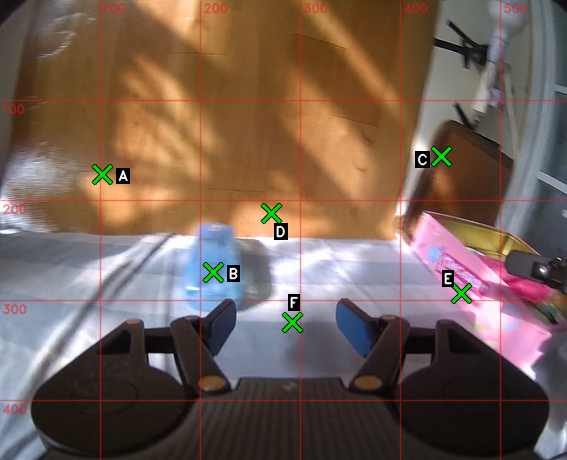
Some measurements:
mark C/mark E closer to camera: Mark E
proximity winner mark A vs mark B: Mark B
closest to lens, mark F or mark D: Mark F
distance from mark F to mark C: 44.1 centimetres
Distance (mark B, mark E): 31.1 centimetres
